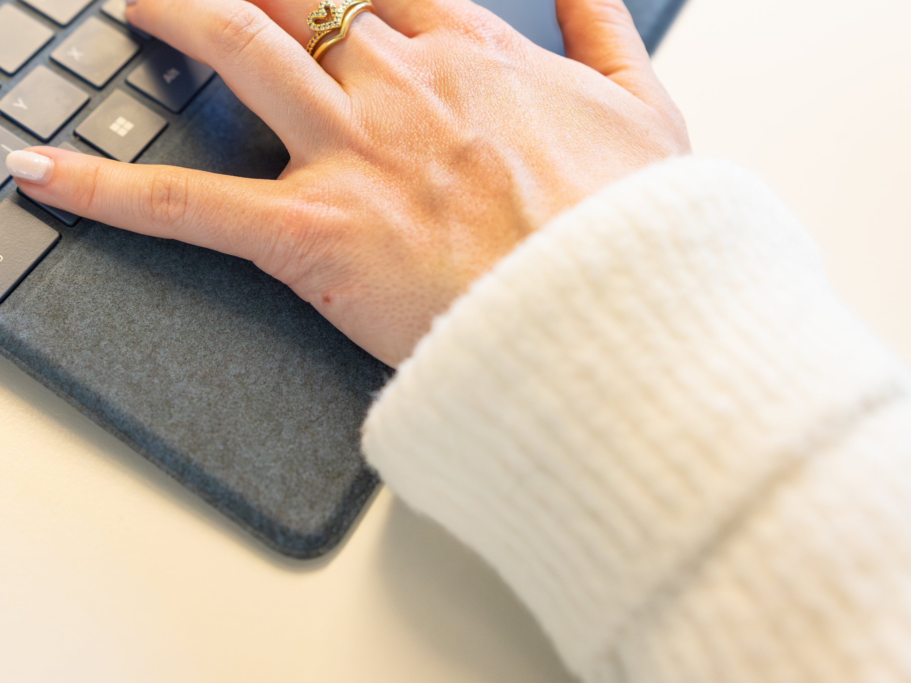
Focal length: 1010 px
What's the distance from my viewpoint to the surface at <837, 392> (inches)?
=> About 7 inches
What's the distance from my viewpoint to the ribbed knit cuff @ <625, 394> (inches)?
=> About 7 inches
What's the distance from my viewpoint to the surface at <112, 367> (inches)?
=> About 9 inches
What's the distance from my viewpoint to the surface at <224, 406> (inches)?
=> About 9 inches
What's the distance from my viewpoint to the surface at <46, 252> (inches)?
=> About 9 inches
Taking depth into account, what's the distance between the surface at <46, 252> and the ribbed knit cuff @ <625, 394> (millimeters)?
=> About 137 millimeters
